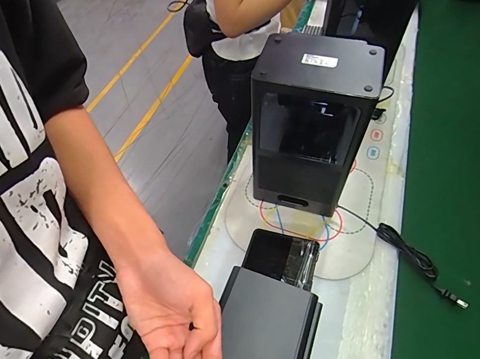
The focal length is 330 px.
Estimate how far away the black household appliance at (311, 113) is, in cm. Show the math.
Endpoints: (320, 35), (320, 215)
Real size ≈ 35.8 cm
Size in the image = 215 − 35 = 180 px
Distance = focal length × real size / size in the image = 330 × 35.8 / 180 = 65.6 cm
